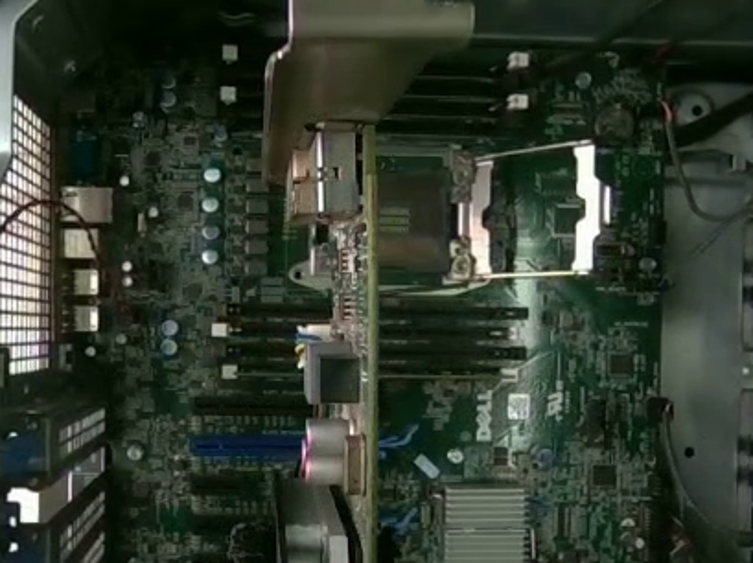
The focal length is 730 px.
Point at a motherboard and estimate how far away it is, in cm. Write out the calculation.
Pixel: (507, 317)
Edge pixels: (65, 329), (658, 342)
Apparent size = √((658 − 65)² + (342 − 329)²) = 593 px
Actual size ≈ 30.4 cm
Depth = focal length × actual size / apparent size = 730 × 30.4 / 593 = 37.4 cm
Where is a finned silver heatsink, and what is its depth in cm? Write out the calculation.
Pixel: (483, 516)
Edge pixels: (444, 531), (525, 531)
Apparent size = 525 − 444 = 81 px
Actual size ≈ 4.2 cm
Depth = focal length × actual size / apparent size = 730 × 4.2 / 81 = 37.9 cm
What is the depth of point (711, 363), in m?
0.38
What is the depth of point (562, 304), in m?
0.38
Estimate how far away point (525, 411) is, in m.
0.38
